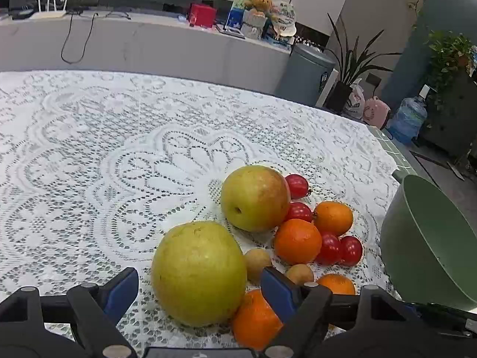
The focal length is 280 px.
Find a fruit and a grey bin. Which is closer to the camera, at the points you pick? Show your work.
Fruit: at (198, 275), depth ≈ 16.0 cm
Grey bin: at (307, 70), depth ≈ 127.5 cm
Compare the depths: 16.0 < 127.5
Closer: fruit
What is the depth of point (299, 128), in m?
0.452
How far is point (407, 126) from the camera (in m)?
1.800
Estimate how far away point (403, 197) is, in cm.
23.9
